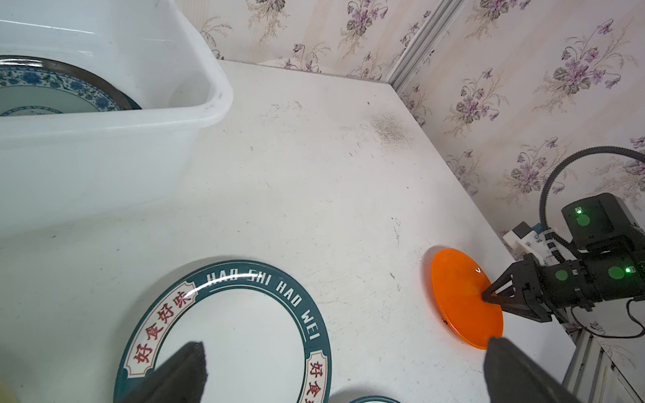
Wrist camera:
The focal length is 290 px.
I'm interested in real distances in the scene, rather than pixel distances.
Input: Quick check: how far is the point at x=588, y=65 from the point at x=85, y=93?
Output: 0.815 m.
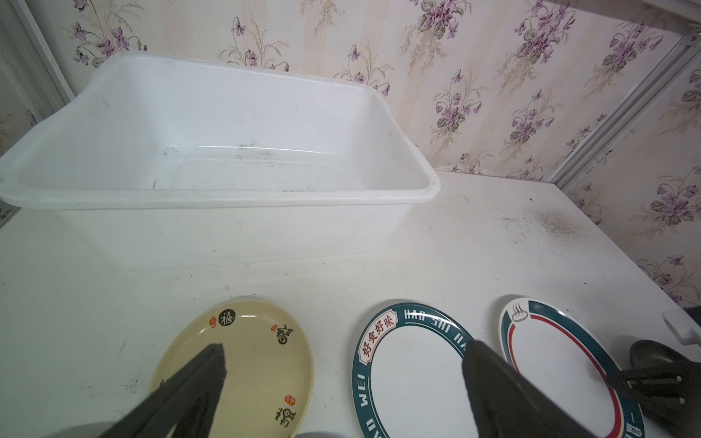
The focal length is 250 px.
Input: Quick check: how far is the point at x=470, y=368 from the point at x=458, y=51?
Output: 0.583 m.
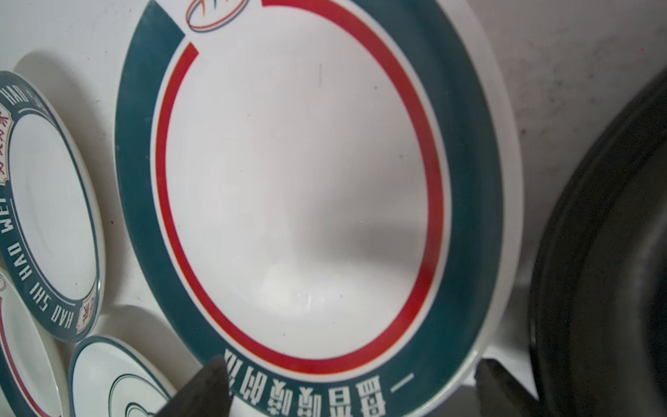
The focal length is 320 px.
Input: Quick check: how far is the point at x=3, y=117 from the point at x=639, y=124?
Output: 0.362 m.
